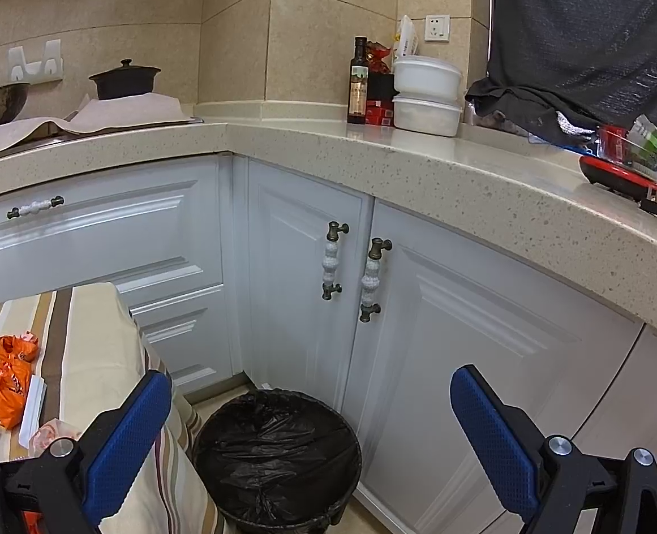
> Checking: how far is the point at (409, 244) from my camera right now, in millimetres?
Around 397 mm
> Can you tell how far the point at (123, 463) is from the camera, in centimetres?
Around 7 cm
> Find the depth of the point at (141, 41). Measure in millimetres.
Around 849 mm
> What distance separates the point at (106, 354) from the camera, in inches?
Around 13 in
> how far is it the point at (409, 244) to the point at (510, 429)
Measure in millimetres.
Around 331 mm
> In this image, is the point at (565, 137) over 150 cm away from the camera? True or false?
False
